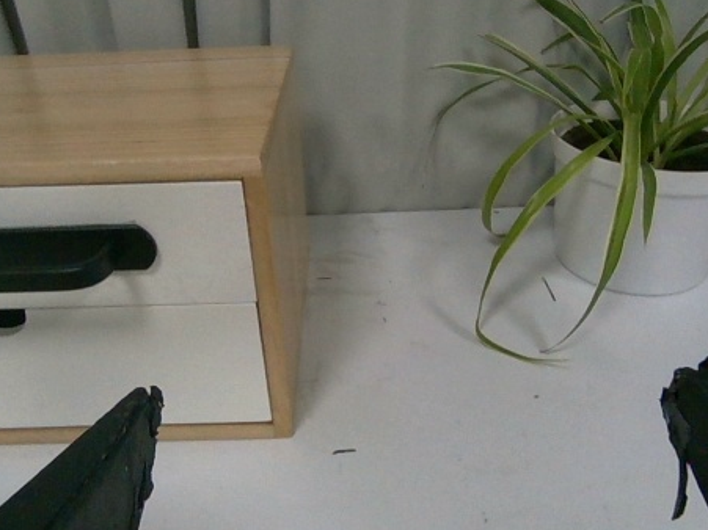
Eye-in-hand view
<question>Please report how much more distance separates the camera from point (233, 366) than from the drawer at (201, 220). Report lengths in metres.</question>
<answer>0.059</answer>
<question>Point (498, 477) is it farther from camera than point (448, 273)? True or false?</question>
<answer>False.</answer>
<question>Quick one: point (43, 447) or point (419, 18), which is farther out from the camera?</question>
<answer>point (419, 18)</answer>
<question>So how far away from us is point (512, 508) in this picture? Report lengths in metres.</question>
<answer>0.391</answer>
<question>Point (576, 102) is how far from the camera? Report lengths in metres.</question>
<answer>0.593</answer>
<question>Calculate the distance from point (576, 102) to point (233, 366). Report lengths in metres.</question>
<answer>0.411</answer>
